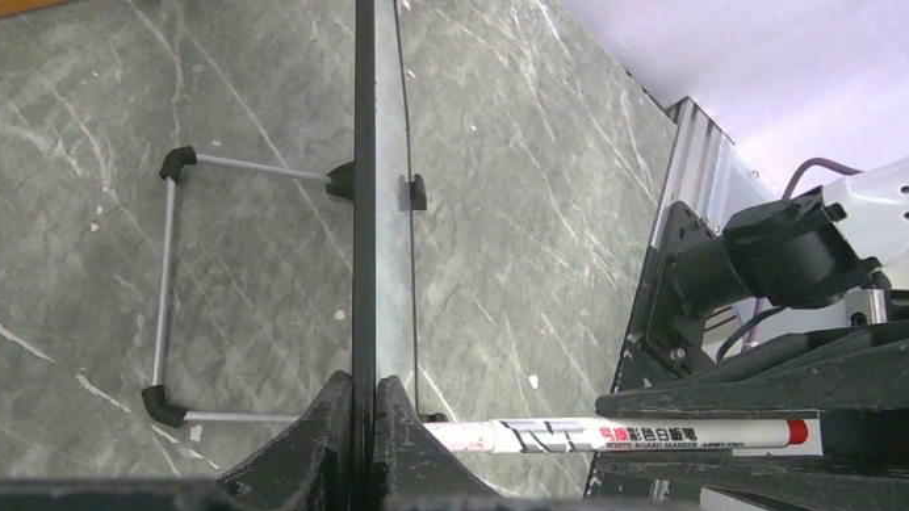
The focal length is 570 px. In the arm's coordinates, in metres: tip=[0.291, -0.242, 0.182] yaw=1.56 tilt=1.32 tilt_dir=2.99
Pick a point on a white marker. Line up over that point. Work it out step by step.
White marker: pixel (531, 434)
Where the gripper would land: (217, 465)
Error right in the image: about 0.049 m
Error up in the image: about -0.008 m (measured in the arm's xy plane; from this camera angle, the point appears above the landing spot)
Image right, in the arm's axes = (cos(yaw), sin(yaw)) = (cos(1.56), sin(1.56)) = (0.011, 1.000)
Image up, in the arm's axes = (-sin(yaw), cos(yaw)) = (-1.000, 0.011)
Move = error right * image right + error up * image up = 0.049 * (0.011, 1.000) + (-0.008) * (-1.000, 0.011) = (0.009, 0.049) m
New position = tip + move = (0.291, -0.242) + (0.009, 0.049) = (0.300, -0.193) m
Distance to move = sqrt(0.009^2 + 0.049^2) = 0.050 m
Lined up already (within 0.02 m)? 0.050 >= 0.02, so no
